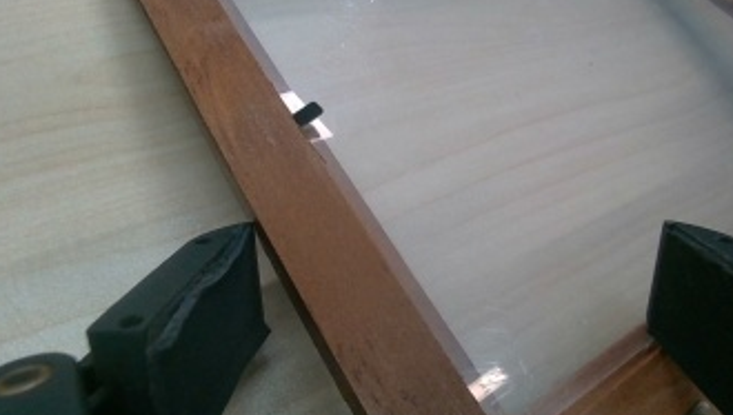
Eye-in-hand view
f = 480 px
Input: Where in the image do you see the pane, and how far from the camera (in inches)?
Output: x=514, y=152, 6.6 inches
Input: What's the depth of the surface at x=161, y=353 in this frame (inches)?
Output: 2.4 inches
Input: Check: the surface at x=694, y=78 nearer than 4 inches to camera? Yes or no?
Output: no
